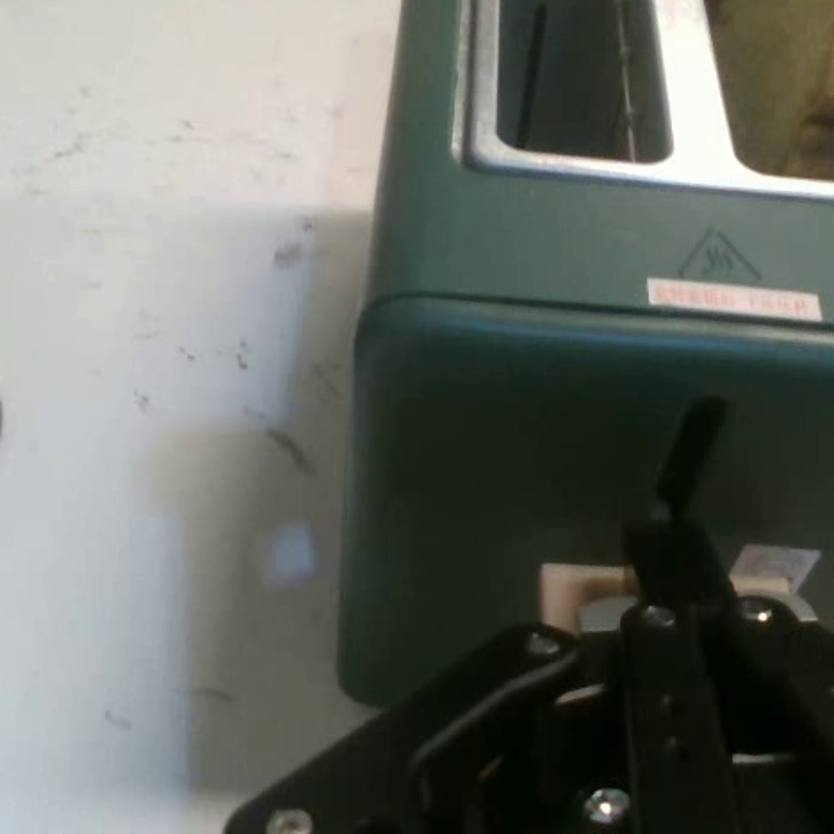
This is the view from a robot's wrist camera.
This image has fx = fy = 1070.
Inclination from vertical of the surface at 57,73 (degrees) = 90
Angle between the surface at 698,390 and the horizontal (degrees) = 83
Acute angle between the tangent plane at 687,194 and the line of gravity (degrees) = 86
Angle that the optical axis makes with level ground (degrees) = 50
